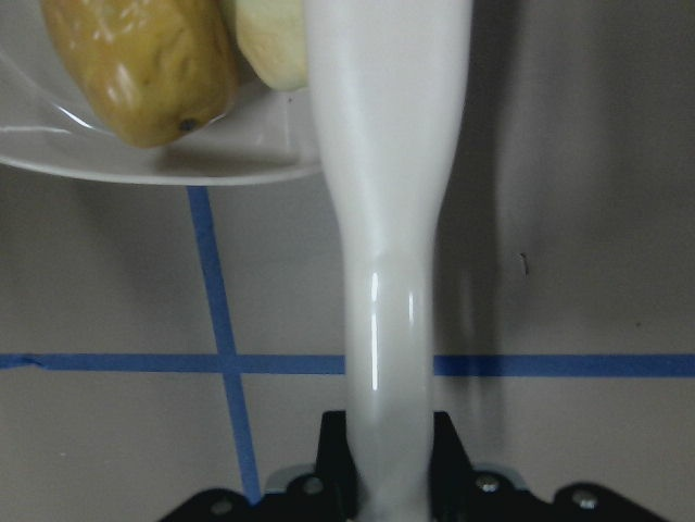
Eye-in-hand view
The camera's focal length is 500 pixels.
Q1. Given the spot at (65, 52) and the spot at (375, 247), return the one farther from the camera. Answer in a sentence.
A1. The more distant is the spot at (65, 52).

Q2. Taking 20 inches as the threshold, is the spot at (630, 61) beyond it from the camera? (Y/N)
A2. N

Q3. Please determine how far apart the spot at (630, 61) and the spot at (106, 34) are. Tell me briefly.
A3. Roughly 7 inches in a straight line.

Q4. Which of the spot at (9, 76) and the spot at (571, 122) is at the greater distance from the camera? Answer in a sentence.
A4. It would be the spot at (9, 76).

